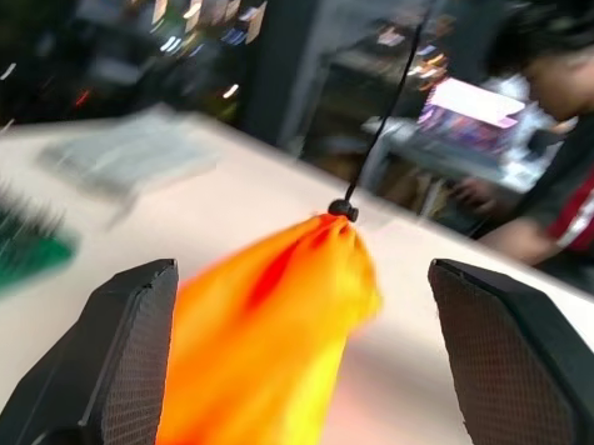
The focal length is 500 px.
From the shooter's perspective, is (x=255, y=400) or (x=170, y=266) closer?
(x=170, y=266)

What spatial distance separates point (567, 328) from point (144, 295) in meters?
0.061

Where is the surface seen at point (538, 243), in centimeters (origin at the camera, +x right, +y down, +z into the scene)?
(45.5, 4.0, 97.0)

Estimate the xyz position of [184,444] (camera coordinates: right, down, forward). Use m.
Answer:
(-0.058, 0.115, 0.246)

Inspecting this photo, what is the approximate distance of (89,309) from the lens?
0.240 feet

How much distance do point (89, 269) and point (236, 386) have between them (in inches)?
7.56

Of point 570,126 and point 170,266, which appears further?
point 570,126

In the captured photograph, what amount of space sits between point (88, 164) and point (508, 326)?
0.546m

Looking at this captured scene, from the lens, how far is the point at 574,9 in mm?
257

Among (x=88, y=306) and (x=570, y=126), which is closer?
(x=88, y=306)

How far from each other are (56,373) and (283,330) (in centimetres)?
21.1

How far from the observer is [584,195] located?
94.6 cm

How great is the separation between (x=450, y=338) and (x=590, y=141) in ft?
3.394

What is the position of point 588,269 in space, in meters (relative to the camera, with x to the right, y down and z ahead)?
(0.542, 0.089, 0.959)

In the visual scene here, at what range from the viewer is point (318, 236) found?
0.940 feet

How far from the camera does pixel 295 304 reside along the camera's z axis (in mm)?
270

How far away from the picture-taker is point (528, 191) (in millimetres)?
1035

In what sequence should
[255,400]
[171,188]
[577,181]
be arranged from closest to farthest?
[255,400], [171,188], [577,181]

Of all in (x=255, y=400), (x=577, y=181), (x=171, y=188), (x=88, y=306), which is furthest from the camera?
(x=577, y=181)

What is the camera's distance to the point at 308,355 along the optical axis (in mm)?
264

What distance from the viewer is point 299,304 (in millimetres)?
270

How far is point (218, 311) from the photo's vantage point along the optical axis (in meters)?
0.272
